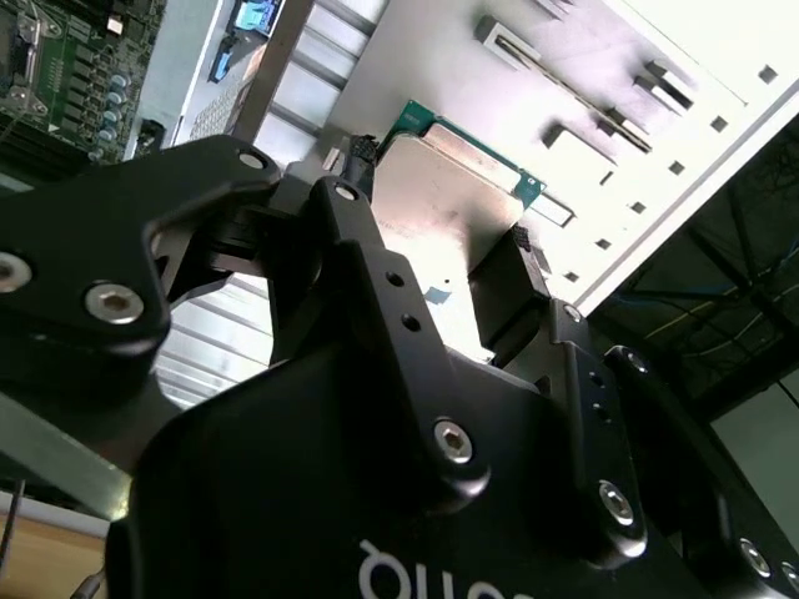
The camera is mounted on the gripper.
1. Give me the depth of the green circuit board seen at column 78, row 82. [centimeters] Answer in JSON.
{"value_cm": 31.6}
